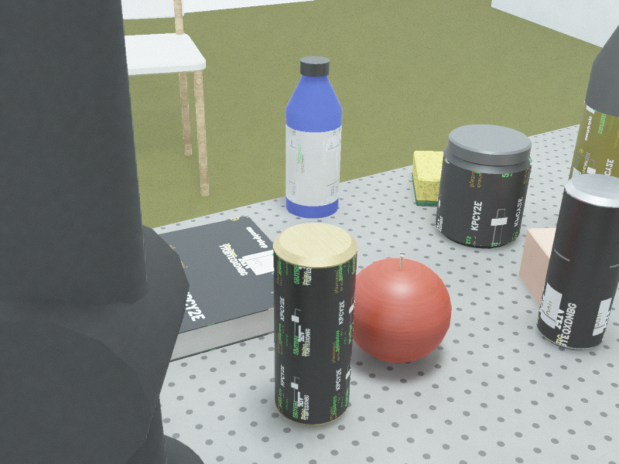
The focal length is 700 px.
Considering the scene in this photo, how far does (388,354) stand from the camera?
20.28 inches

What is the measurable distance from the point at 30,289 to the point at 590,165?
52.0cm

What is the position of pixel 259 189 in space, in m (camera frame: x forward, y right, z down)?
(2.455, -0.174, -0.150)

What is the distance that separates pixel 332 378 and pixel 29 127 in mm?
277

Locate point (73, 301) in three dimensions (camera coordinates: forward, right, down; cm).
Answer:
(28.4, -9.6, 2.8)

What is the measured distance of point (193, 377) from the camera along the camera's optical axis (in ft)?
1.722

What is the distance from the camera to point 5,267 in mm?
279

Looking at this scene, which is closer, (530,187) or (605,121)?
(605,121)

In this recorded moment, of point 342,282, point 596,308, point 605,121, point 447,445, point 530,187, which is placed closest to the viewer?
point 342,282

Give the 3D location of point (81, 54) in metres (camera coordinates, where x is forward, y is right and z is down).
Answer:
(0.245, -0.080, -0.062)

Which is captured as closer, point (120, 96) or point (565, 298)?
point (120, 96)

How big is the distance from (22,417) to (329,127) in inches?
18.81

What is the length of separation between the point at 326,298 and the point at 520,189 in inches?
12.79

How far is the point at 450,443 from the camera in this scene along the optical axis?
1.543ft

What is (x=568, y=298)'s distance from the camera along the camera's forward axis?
540 millimetres

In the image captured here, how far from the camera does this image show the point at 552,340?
563 mm

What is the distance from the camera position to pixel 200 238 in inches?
26.05

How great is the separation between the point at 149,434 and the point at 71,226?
12.5cm

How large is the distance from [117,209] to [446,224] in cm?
47.9

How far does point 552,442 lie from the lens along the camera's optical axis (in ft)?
1.550

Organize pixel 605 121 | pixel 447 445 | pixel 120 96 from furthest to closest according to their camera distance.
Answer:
pixel 605 121 > pixel 447 445 > pixel 120 96

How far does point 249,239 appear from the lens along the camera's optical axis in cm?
66.2
